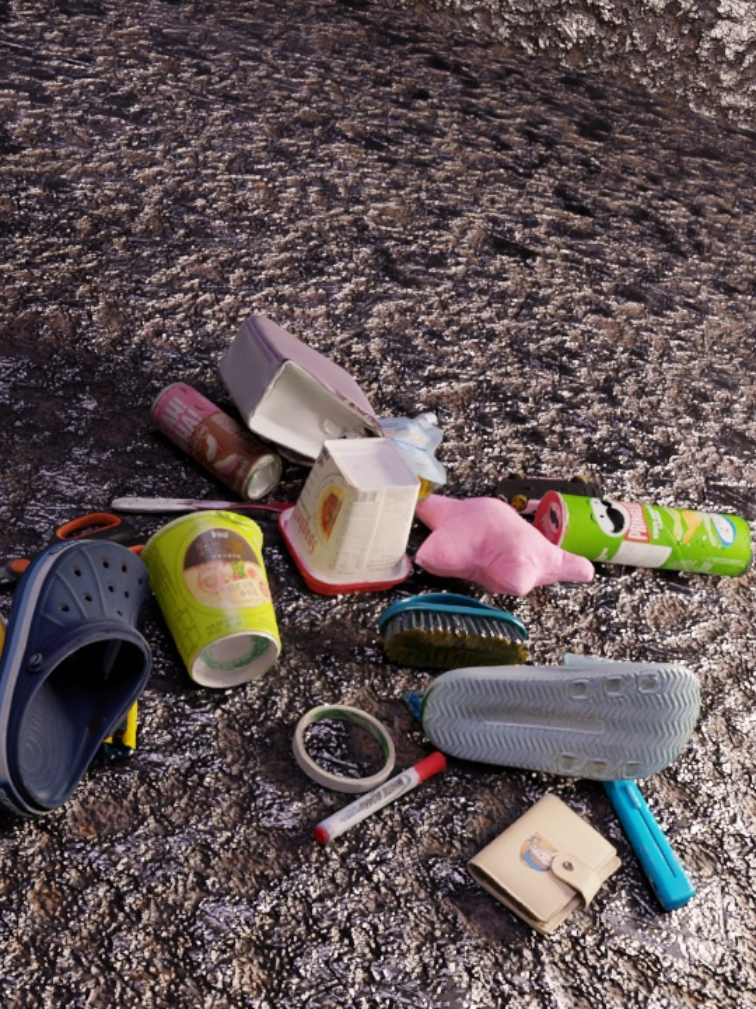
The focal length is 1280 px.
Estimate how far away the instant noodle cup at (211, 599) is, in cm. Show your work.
Edge pixels: (190, 513), (241, 684)
Physical size parallel to the image plane ≈ 15.3 cm
Size in the image = √((241 - 190)² + (684 - 513)²) = 178 px
Depth = focal length · physical size / size in the image = 1280 · 15.3 / 178 = 110.0 cm
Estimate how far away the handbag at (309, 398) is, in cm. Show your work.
Edge pixels: (237, 330), (380, 436)
Physical size parallel to the image plane ≈ 18.7 cm
Size in the image = √((380 - 237)² + (436 - 330)²) = 178 px
Depth = focal length · physical size / size in the image = 1280 · 18.7 / 178 = 134.5 cm
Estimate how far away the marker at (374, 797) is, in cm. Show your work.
Edge pixels: (314, 839), (444, 757)
Physical size parallel to the image plane ≈ 12.4 cm
Size in the image = √((444 - 314)² + (839 - 757)²) = 154 px
Depth = focal length · physical size / size in the image = 1280 · 12.4 / 154 = 103.1 cm
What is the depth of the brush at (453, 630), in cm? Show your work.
Edge pixels: (378, 632), (528, 632)
Physical size parallel to the image plane ≈ 13.9 cm
Size in the image = 528 - 378 = 150 px
Depth = focal length · physical size / size in the image = 1280 · 13.9 / 150 = 118.6 cm
